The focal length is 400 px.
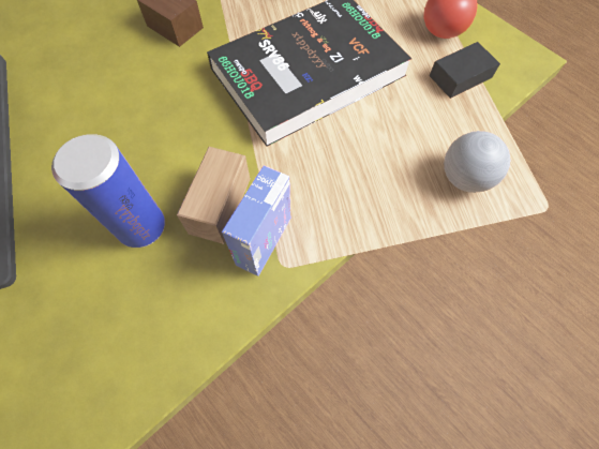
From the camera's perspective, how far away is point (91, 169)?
319mm

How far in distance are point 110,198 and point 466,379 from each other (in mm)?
1217

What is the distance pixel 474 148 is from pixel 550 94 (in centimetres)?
161.7

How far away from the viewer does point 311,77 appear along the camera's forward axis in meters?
0.497

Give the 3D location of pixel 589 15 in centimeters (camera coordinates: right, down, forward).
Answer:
(135.9, -97.8, 189.6)

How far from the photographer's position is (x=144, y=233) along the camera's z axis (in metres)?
0.409

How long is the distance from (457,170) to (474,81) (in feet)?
0.541

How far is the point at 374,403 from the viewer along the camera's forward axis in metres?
1.199

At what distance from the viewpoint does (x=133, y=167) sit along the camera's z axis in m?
0.477

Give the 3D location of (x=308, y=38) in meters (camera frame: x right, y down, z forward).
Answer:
(0.011, -0.242, 0.525)

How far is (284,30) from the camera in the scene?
0.531 metres

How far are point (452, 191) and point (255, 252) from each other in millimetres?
246

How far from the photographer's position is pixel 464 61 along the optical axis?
51.4 centimetres

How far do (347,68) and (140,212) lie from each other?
30.5cm

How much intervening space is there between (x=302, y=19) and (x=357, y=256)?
95.4cm

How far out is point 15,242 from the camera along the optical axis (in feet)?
1.433

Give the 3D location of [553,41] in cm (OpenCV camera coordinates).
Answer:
(114.4, -82.6, 182.5)

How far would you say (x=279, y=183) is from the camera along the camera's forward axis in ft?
1.196
